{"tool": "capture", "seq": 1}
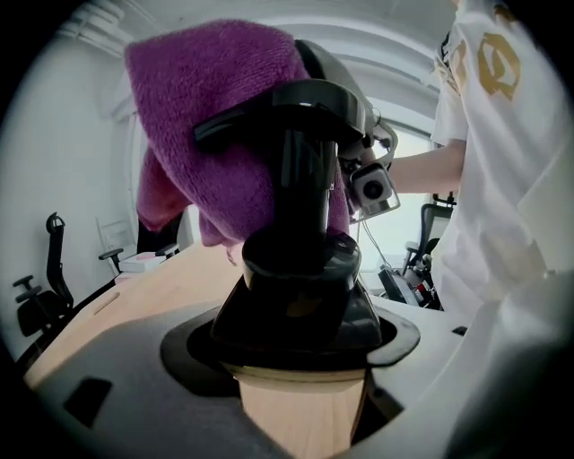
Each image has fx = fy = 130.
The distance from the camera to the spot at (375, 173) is 10.6 centimeters.
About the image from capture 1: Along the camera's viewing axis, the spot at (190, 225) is 112.8 centimeters out.
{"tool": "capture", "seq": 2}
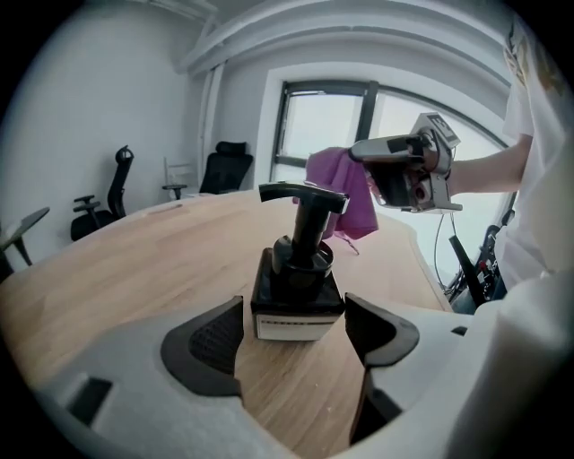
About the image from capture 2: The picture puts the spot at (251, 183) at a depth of 135.0 centimeters.
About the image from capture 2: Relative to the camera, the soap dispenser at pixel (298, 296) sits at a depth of 9.5 centimeters.
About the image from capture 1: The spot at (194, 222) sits 116.3 centimeters from the camera.
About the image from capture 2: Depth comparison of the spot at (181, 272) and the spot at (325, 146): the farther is the spot at (325, 146).
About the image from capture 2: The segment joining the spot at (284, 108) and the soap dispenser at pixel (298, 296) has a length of 171.5 centimeters.
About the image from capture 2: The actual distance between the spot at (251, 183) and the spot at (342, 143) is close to 98.6 centimeters.
